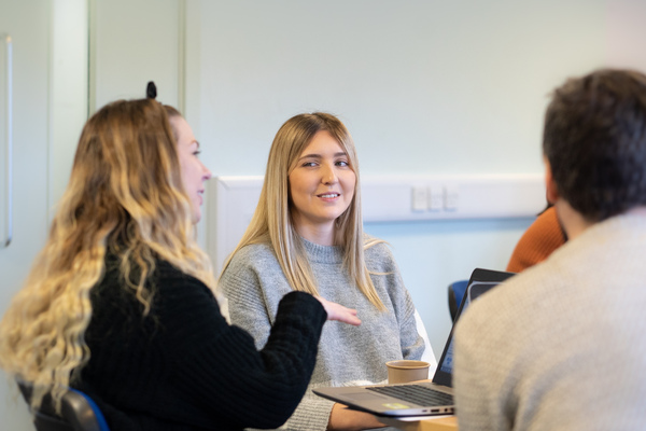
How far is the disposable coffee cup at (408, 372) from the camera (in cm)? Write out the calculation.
Edge pixels: (387, 373), (429, 369)
Actual size ≈ 7.7 cm
Apparent size = √((429 − 387)² + (373 − 369)²) = 42 px
Focal length ≈ 1460 px
Depth = focal length × actual size / apparent size = 1460 × 7.7 / 42 = 267.7 cm
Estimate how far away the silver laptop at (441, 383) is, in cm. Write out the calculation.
Edge pixels: (339, 403), (514, 273)
Actual size ≈ 38.0 cm
Apparent size = √((514 − 339)² + (403 − 273)²) = 218 px
Depth = focal length × actual size / apparent size = 1460 × 38.0 / 218 = 254.5 cm
